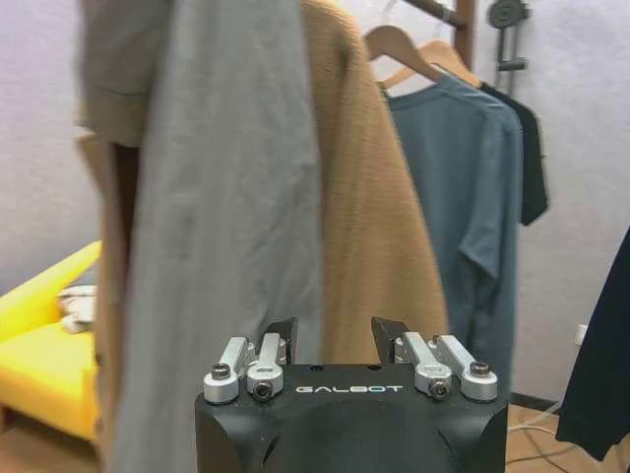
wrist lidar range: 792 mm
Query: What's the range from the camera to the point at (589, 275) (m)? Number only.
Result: 1.6
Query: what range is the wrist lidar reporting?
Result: the wrist lidar is reporting 792 mm.
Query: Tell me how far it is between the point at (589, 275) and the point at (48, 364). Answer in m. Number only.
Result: 2.1
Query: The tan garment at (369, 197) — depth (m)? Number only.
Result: 0.3
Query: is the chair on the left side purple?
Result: no, the seat on the left is bright yellow.
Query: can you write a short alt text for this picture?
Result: a robot gripper faces a rack of hanging clothes in a room with pale walls.
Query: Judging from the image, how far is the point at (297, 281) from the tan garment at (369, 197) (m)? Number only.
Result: 0.1
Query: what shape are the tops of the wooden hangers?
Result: curved, sloping like shoulders
